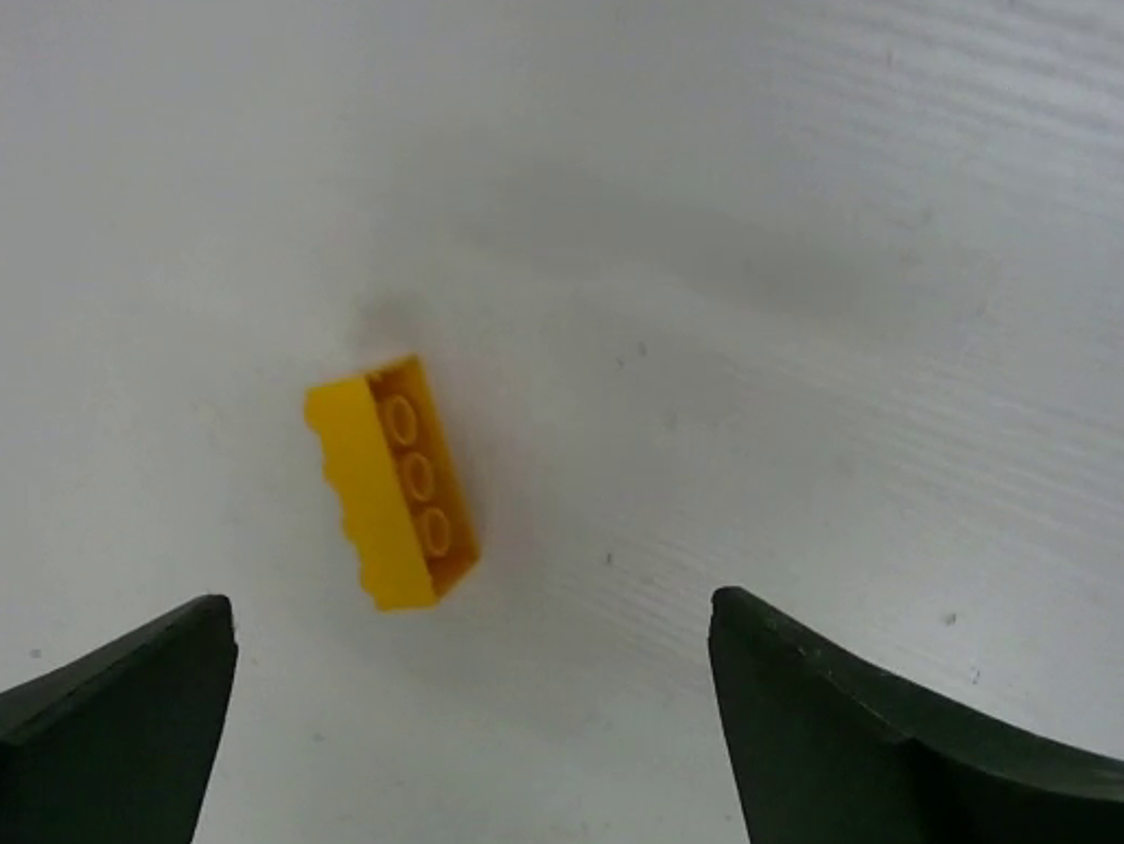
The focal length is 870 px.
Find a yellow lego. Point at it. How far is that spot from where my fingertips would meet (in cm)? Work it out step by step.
Where the fingertips would meet: at (470, 610), depth ≈ 14.9 cm
Yellow lego: at (405, 519), depth ≈ 22.2 cm
Ahead = object depth - fingertip depth = 22.2 - 14.9 = 7.3 cm
Right of the fingertips ≈ -1.9 cm
Down from the fingertips ≈ -1.4 cm
Straight-line distance = √(ahead² + right² + down²) = √(7.3² + (-1.9)² + (-1.4)²) = 7.7 cm
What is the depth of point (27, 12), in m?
0.246
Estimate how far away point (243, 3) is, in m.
0.223
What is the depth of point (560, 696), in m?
0.259
